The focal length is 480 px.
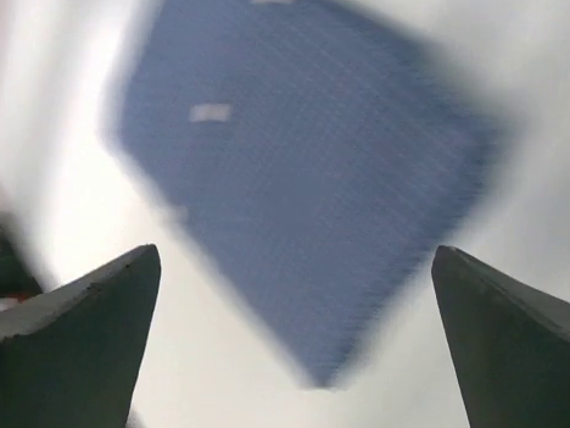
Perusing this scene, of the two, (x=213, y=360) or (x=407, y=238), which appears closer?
(x=407, y=238)

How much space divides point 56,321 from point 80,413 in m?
0.023

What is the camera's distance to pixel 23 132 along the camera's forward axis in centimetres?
63.4

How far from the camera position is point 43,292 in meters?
0.624

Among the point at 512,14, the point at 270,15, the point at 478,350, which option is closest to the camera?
the point at 478,350

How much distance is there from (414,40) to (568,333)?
0.251m

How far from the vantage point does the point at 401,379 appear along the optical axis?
31.0 centimetres

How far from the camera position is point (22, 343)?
8.0 centimetres

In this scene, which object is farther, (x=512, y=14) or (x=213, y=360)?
(x=213, y=360)

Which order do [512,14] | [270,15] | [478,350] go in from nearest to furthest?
[478,350] → [512,14] → [270,15]

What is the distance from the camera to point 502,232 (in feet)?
0.871

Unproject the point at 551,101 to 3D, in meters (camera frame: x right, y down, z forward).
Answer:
(0.141, -0.060, 0.247)

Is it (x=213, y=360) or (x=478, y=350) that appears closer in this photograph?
(x=478, y=350)

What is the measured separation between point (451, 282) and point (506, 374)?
38mm

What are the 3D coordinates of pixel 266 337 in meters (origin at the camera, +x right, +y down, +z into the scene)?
(-0.015, 0.096, 0.379)

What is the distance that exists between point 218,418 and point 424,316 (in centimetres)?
22.1

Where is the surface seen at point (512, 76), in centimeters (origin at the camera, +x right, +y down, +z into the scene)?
(12.6, -7.7, 25.8)

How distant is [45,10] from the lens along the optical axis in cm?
58.8

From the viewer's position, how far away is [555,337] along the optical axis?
7.9cm

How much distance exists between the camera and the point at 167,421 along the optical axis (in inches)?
18.32

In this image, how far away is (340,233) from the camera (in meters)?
0.307

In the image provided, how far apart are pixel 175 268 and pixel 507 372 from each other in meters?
0.379

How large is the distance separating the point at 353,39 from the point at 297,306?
0.178 m
